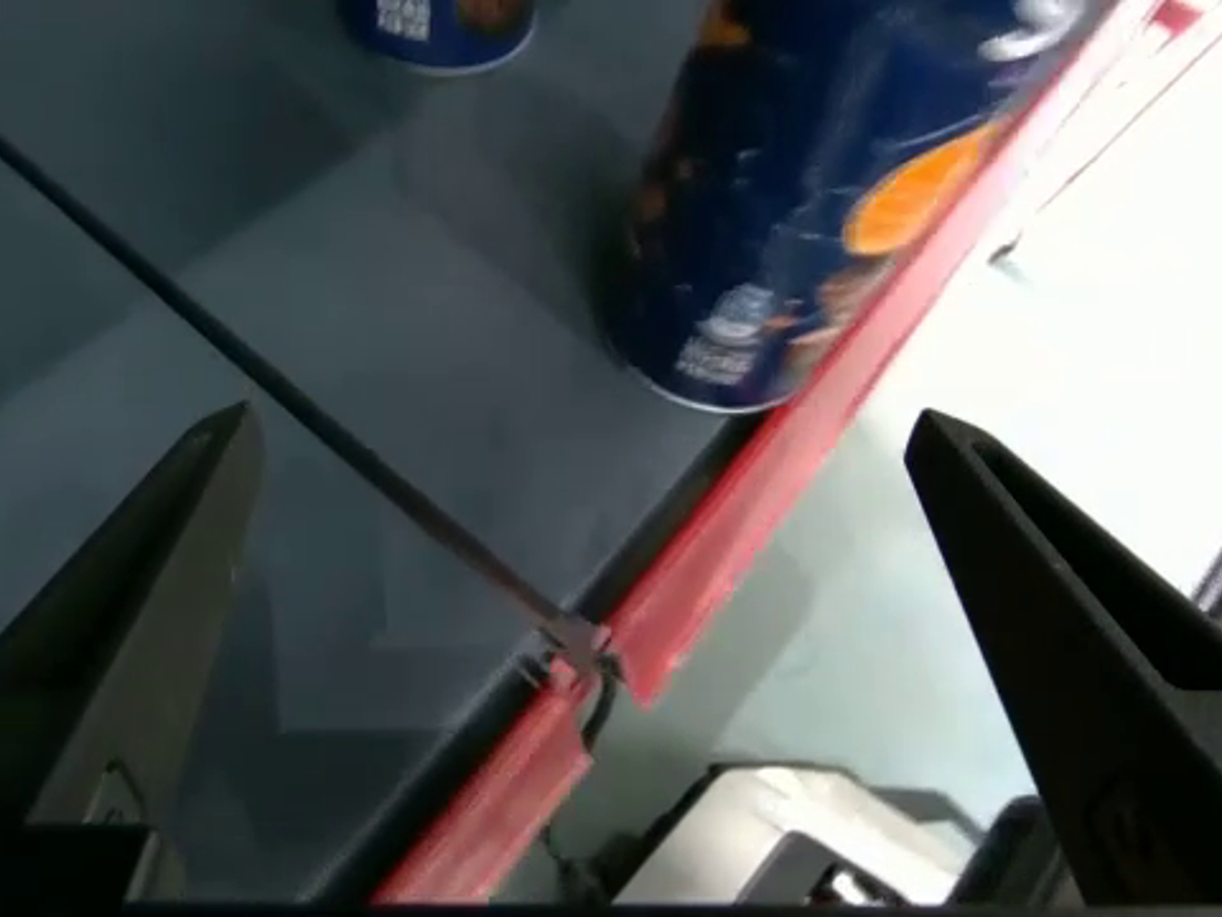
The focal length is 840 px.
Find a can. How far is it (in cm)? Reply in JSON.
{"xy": [838, 110], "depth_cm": 15.0}
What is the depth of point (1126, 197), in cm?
170.4
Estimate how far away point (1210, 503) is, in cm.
146.3
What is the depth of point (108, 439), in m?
0.206
